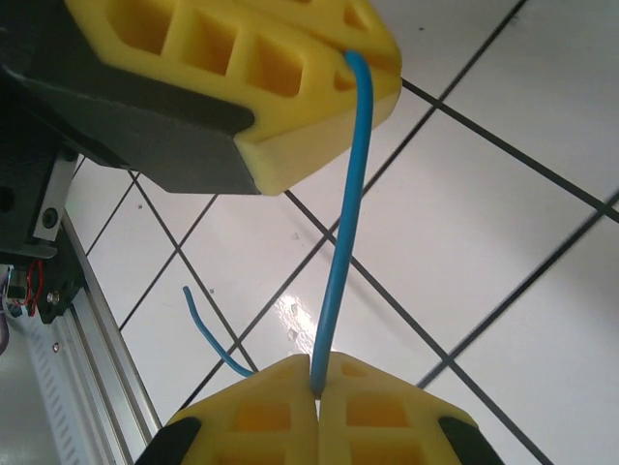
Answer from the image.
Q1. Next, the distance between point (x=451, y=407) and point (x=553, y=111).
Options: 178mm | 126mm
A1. 178mm

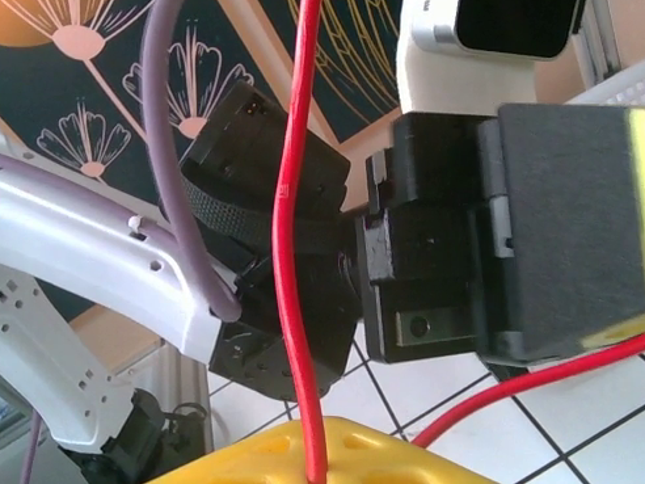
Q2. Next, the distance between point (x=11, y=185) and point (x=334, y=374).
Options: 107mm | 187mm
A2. 187mm

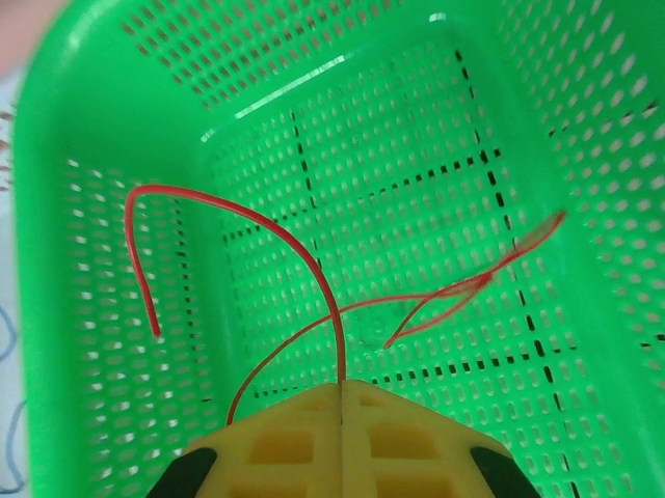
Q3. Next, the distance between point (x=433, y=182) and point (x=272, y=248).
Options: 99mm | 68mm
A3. 99mm

